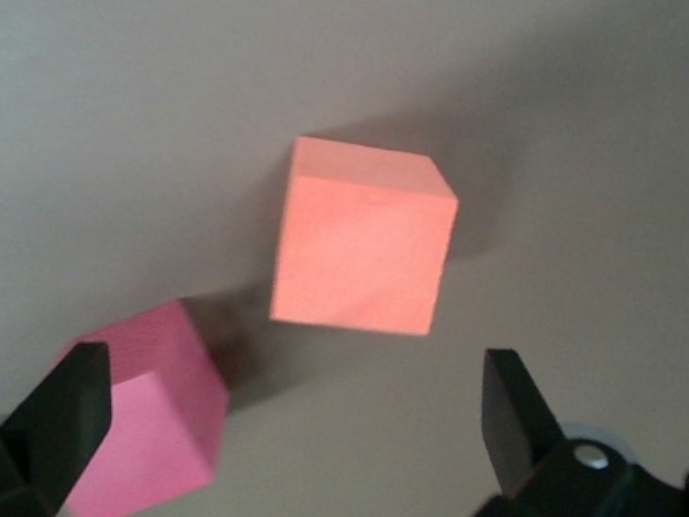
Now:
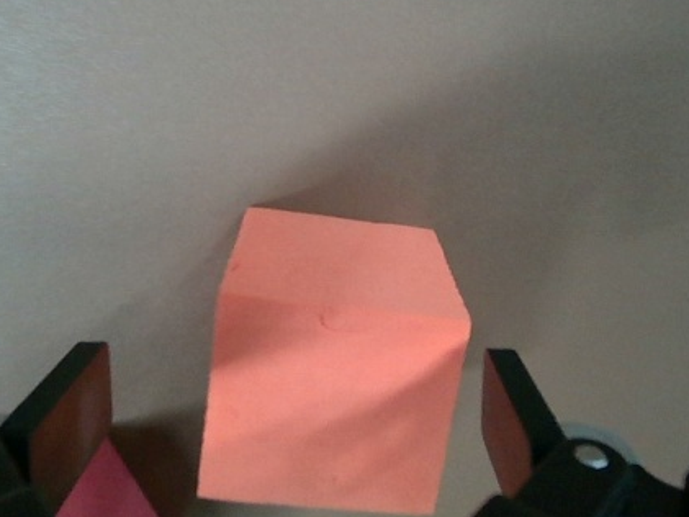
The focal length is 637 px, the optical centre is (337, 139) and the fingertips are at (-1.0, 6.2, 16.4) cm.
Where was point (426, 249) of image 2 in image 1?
[425, 165]
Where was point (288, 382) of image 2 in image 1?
[339, 237]
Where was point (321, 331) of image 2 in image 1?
[361, 204]
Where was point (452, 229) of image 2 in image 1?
[442, 156]
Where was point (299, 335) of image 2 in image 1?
[347, 206]
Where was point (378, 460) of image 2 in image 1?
[394, 294]
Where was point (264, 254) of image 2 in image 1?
[317, 160]
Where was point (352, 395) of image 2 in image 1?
[380, 247]
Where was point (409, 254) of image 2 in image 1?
[414, 166]
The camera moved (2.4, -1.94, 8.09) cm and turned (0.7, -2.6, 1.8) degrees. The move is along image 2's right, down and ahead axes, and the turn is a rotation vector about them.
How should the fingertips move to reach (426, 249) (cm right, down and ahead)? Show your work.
Match in image 1: (425, 165)
Lens distortion: small
Corrected for the turn = (425, 165) rotated by (-0.7, 2.6, -1.8) degrees = (456, 170)
Parallax in y = 170 - 249 = -79 px
Pixels from centre = 170 - 139 = 31 px
Depth = (focal length · move down - pixels from centre · move ahead) / parallax = (637 · (-1.94) - 31 · 8.09) / (-79) = (-1235.78 - 250.79) / (-79) = -1486.57 / (-79) = 18.8 cm
Right of the camera = (x - centre x) · depth / focal length = (426 - 337) · 18.8 / 637 = 2.6 cm
Down from the camera = (y - centre y) · depth / focal length = (249 - 139) · 18.8 / 637 = 3.2 cm
From the fingertips = (right, down, depth) - fingertips = (2.6, 3.2, 18.8) - (-1.0, 6.2, 16.4) = (3.6, -3.0, 2.4) cm
Between the fingers? no
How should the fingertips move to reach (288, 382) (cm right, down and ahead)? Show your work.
Match in image 1: (339, 237)
Lens distortion: small
Corrected for the turn = (339, 237) rotated by (-0.7, 2.6, -1.8) degrees = (371, 245)
Parallax in y = 245 - 382 = -137 px
Pixels from centre = 245 - 139 = 106 px
Depth = (focal length · move down - pixels from centre · move ahead) / parallax = (637 · (-1.94) - 106 · 8.09) / (-137) = (-1235.78 - 857.54) / (-137) = -2093.32 / (-137) = 15.3 cm
Right of the camera = (x - centre x) · depth / focal length = (288 - 337) · 15.3 / 637 = -1.2 cm
Down from the camera = (y - centre y) · depth / focal length = (382 - 139) · 15.3 / 637 = 5.8 cm
From the fingertips = (right, down, depth) - fingertips = (-1.2, 5.8, 15.3) - (-1.0, 6.2, 16.4) = (-0.2, -0.4, -1.1) cm
Between the fingers? yes
